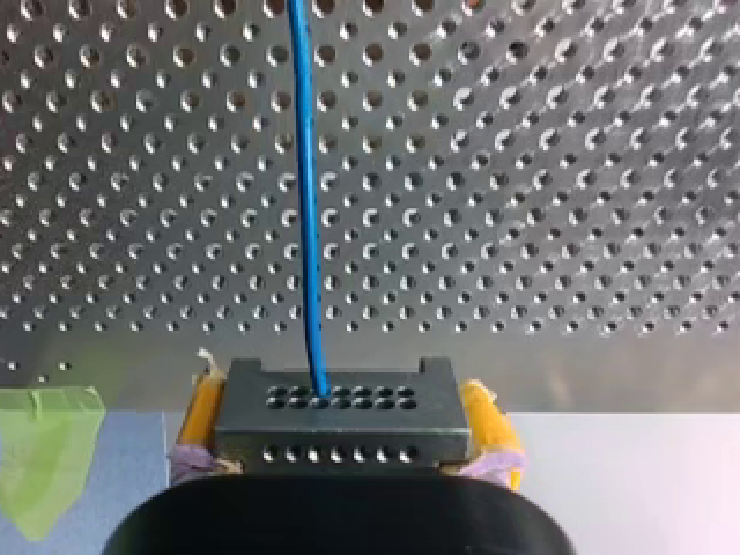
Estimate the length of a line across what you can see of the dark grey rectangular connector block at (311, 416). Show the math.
True size: about 3.9 cm
Edge pixels: (218, 416), (463, 416)
Size in the image = 463 - 218 = 245 px
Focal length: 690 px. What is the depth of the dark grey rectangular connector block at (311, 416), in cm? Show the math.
Distance from the camera = focal length * true size / size in the image = 690 * 3.9 / 245 = 11.0 cm
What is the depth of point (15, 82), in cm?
29.9
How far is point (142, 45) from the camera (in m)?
0.29
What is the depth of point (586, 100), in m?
0.29
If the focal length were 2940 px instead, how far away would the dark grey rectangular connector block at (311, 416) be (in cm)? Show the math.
Distance from the camera = focal length * true size / size in the image = 2940 * 3.9 / 245 = 46.8 cm
